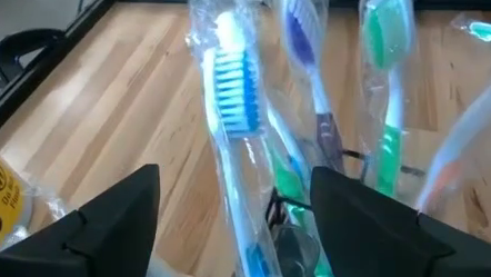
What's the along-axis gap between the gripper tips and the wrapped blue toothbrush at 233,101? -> 22mm
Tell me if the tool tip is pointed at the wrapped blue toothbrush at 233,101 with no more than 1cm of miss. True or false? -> false
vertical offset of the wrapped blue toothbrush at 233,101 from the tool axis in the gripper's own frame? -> up 21mm
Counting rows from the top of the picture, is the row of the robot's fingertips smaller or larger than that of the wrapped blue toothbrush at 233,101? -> larger
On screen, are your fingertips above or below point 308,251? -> above
